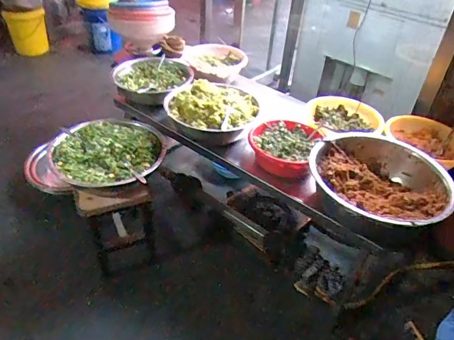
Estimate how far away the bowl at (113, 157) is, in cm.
128.3
